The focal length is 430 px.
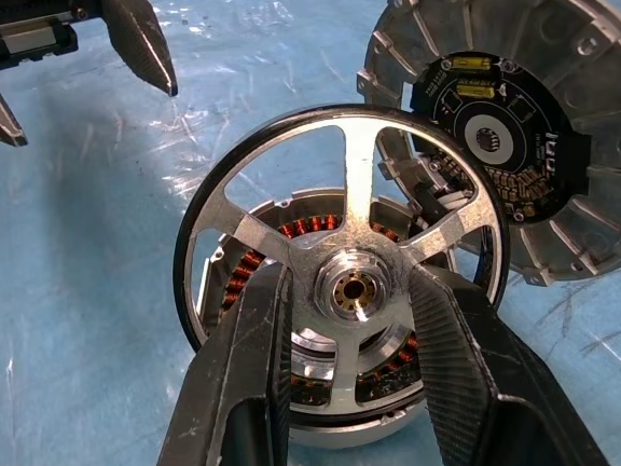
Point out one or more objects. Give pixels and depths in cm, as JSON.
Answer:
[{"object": "spoked rotor", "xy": [356, 190], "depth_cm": 9.6}]

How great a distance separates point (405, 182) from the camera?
14.1 centimetres

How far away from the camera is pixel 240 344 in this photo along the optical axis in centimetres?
6.8

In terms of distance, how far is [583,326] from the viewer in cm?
16.7

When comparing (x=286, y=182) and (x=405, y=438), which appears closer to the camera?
(x=405, y=438)

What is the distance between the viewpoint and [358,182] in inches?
3.75

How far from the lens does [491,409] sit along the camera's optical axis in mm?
61

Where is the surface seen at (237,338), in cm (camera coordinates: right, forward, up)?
(-1.2, 7.0, -1.7)

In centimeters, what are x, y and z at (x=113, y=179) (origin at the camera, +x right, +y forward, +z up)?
(-10.9, 23.4, 3.0)

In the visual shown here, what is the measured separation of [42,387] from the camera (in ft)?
0.535

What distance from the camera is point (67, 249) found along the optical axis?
0.672 ft

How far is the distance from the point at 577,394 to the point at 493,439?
0.115 meters

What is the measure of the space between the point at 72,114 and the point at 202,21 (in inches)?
5.36

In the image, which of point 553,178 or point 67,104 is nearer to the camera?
point 553,178

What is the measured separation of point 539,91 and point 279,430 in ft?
0.312

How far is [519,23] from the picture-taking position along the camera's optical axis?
0.308 ft

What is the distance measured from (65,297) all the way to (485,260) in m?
0.175

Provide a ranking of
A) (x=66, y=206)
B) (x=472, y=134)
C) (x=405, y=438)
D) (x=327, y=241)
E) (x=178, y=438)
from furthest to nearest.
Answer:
1. (x=66, y=206)
2. (x=405, y=438)
3. (x=472, y=134)
4. (x=327, y=241)
5. (x=178, y=438)
